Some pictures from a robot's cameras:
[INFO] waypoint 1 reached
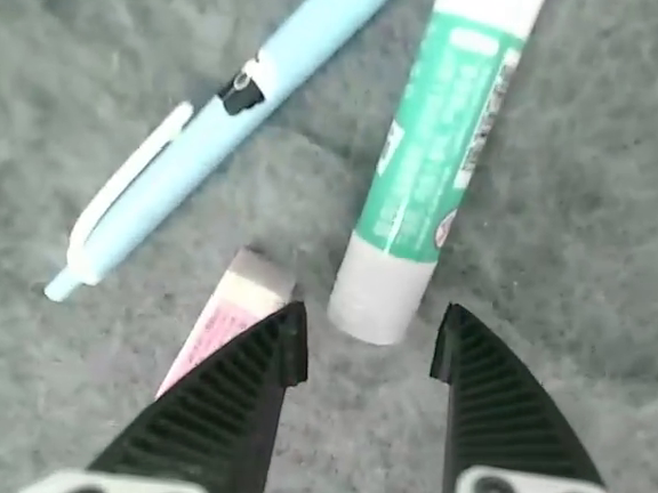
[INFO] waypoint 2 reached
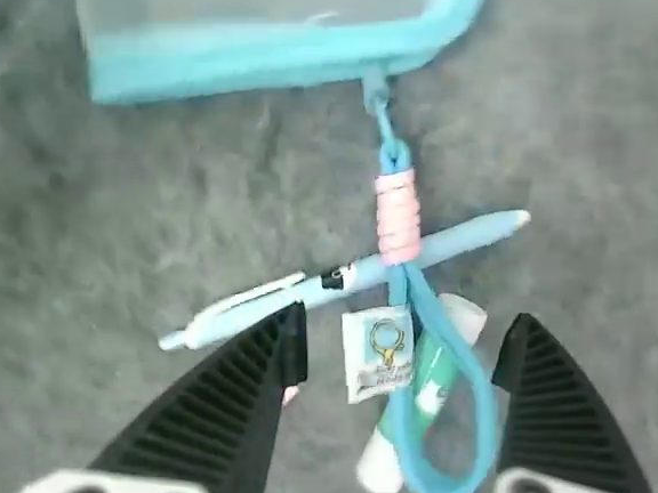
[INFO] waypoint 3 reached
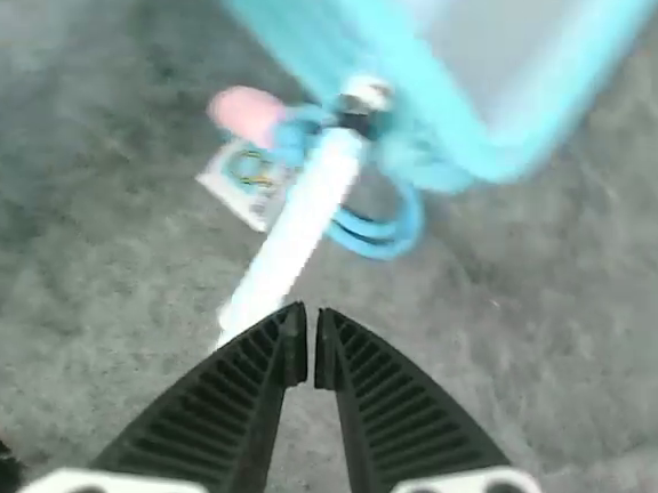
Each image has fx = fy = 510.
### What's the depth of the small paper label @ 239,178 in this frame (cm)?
19.8cm

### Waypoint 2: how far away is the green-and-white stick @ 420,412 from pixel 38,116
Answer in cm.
17.4cm

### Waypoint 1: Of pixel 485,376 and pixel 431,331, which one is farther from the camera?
pixel 431,331

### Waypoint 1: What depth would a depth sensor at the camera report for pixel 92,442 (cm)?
15.5cm

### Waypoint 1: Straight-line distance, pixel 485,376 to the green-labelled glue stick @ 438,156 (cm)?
4.6cm

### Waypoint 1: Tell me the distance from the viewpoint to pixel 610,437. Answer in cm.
14.7cm

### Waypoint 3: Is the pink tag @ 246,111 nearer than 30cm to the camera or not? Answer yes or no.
yes

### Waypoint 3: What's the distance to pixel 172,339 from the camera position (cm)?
21.4cm

